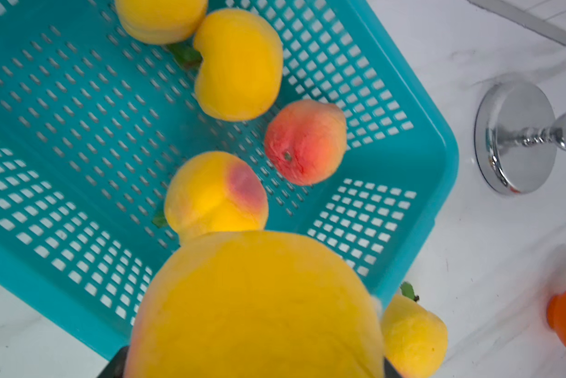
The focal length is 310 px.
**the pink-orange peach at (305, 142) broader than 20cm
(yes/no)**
No

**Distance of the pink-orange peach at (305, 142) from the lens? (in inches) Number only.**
9.4

